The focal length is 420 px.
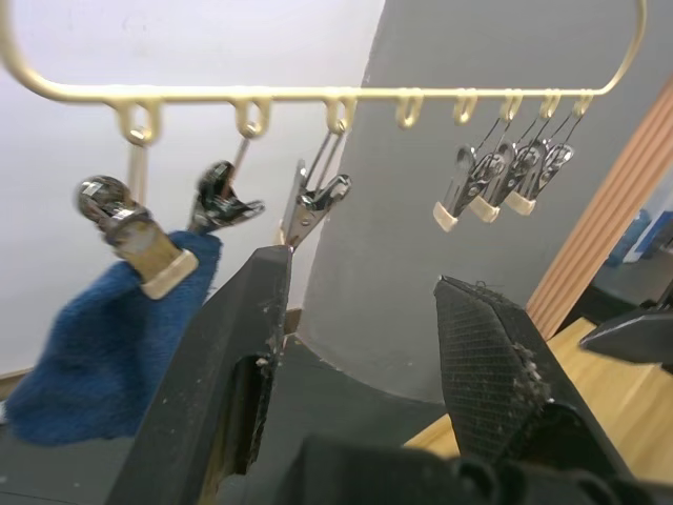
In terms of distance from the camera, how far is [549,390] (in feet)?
0.205

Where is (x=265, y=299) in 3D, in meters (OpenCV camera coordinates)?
(-0.012, 0.009, 0.075)

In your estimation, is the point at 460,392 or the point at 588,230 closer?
the point at 460,392

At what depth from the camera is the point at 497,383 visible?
2.77 inches

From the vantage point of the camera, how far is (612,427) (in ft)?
1.220

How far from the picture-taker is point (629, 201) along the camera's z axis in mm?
419

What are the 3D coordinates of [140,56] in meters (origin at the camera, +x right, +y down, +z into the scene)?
(-0.327, -0.334, 0.704)

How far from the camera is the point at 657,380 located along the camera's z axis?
1.370 ft

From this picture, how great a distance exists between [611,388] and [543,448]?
44.0 centimetres

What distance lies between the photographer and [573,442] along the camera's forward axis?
59 millimetres

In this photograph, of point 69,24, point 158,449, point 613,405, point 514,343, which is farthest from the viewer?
point 69,24

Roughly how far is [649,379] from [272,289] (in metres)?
0.497

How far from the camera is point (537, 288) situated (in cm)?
52.9

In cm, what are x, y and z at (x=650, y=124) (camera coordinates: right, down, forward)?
(33.3, -13.3, 42.5)

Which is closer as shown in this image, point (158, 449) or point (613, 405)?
point (158, 449)

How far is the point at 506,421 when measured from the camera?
6.6 cm

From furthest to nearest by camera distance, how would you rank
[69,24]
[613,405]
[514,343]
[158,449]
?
[69,24]
[613,405]
[514,343]
[158,449]

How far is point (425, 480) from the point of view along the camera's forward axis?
4.3 cm

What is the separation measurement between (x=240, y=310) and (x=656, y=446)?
44.5 cm

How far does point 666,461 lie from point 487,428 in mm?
404

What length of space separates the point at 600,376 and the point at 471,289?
43.1 cm

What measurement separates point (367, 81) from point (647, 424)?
81.6 centimetres

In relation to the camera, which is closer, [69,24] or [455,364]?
[455,364]
